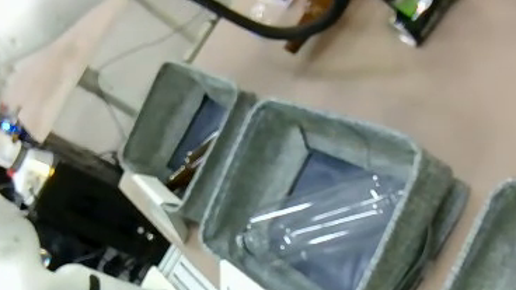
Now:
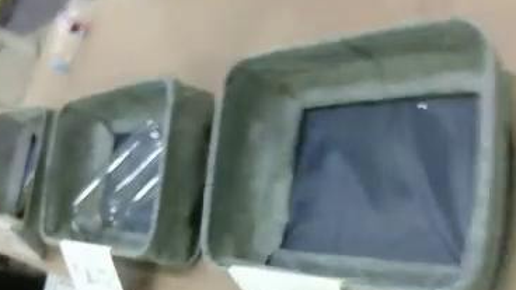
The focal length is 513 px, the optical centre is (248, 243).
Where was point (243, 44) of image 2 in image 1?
[496, 116]
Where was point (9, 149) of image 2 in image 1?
[176, 101]
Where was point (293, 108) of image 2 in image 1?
out of view
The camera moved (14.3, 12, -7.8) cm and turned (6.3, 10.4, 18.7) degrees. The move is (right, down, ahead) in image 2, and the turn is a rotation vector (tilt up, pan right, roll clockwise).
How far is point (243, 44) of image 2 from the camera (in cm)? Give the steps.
Same point in image 1: (496, 116)
Lens distortion: too large to triangulate
Estimated depth ≈ 67.2 cm
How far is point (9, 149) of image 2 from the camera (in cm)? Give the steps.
Same point in image 1: (176, 101)
Lens distortion: too large to triangulate
Estimated depth ≈ 101.5 cm
